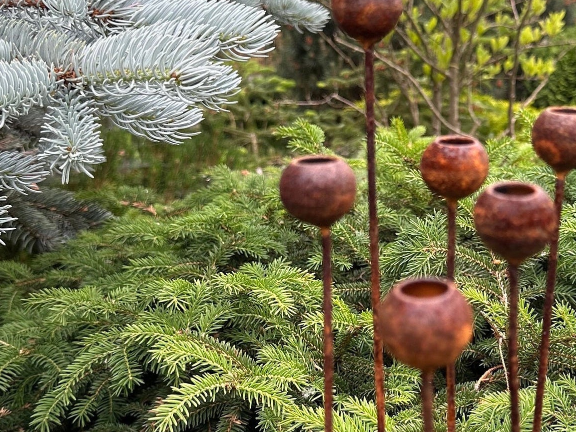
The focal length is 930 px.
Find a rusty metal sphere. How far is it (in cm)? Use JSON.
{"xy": [425, 322], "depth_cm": 55.8}
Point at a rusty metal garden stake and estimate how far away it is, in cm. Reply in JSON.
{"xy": [560, 154], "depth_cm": 62.2}
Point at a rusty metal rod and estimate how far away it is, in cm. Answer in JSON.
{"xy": [542, 364], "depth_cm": 62.6}
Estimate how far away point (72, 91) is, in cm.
81.3
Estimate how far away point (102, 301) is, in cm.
93.7
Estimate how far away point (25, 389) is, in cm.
95.3
